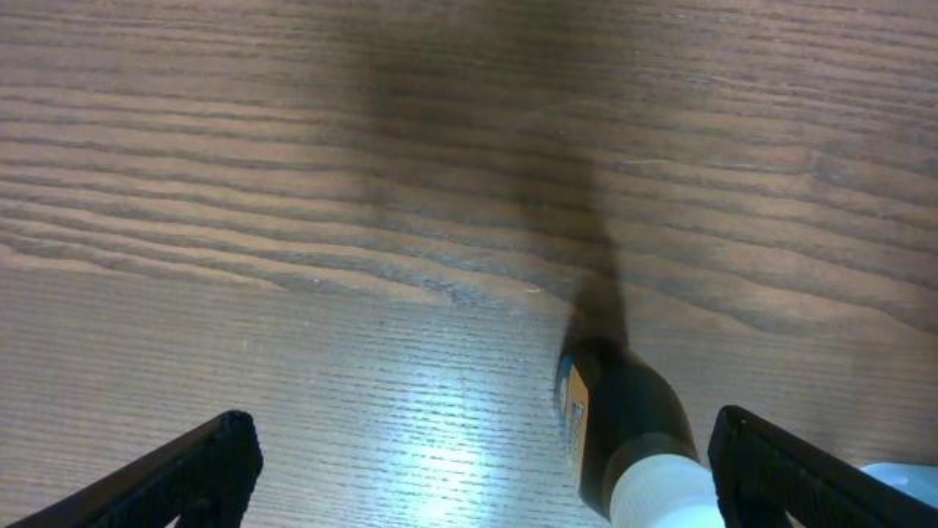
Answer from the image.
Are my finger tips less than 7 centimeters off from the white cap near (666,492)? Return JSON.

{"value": true}

